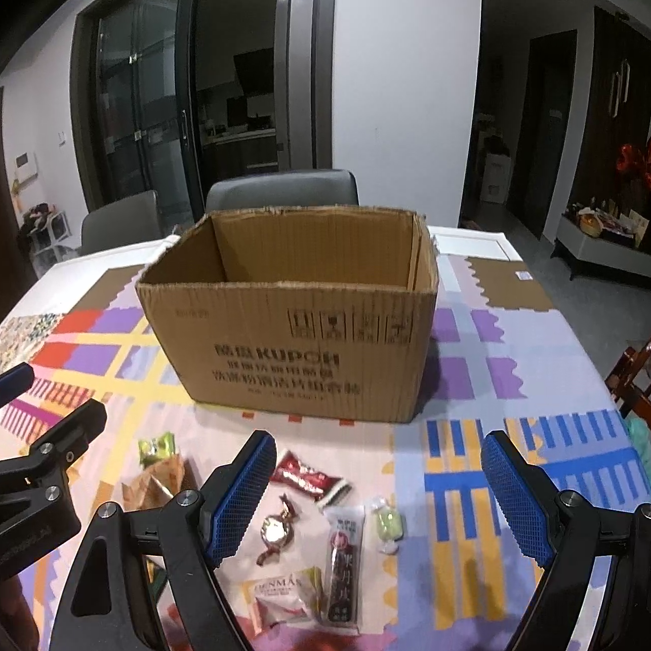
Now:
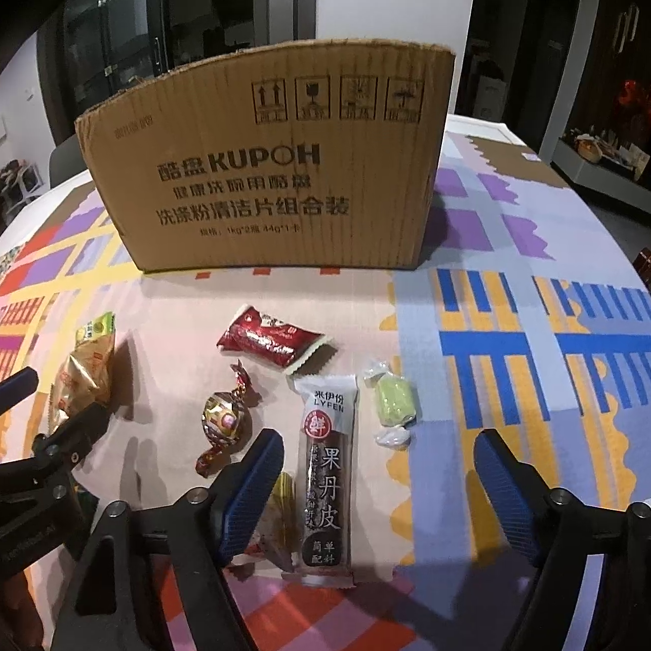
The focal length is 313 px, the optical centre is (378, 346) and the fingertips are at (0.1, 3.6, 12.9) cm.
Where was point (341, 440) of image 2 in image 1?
[353, 549]
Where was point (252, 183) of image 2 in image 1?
[289, 370]
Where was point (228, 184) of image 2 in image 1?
[271, 367]
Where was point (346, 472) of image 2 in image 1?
[356, 568]
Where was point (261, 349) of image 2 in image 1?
[300, 488]
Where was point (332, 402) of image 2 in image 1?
[348, 526]
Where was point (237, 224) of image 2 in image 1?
[278, 391]
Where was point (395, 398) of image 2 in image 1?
[389, 522]
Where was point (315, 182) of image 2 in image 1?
[335, 375]
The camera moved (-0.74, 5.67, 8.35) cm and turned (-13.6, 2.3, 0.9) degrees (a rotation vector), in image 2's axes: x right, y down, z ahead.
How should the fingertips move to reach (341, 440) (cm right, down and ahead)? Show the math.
In image 1: (353, 549)
Lens distortion: too large to triangulate
Estimated depth ≈ 14.1 cm
Right of the camera ≈ -1.8 cm
Down from the camera ≈ 4.4 cm
Offset = (right, down, depth) − fingertips = (-1.8, 4.4, 14.1) − (0.1, 3.6, 12.9) = (-1.9, 0.8, 1.2) cm
Would closing now pinch that exact spot? maybe
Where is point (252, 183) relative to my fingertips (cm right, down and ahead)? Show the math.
In image 1: (289, 370)
Lens distortion: too large to triangulate
Estimated depth ≈ 15.0 cm
Right of the camera ≈ -7.2 cm
Down from the camera ≈ -9.3 cm
Offset = (right, down, depth) − fingertips = (-7.2, -9.3, 15.0) − (0.1, 3.6, 12.9) = (-7.3, -12.9, 2.1) cm
Would closing now pinch that exact spot? no
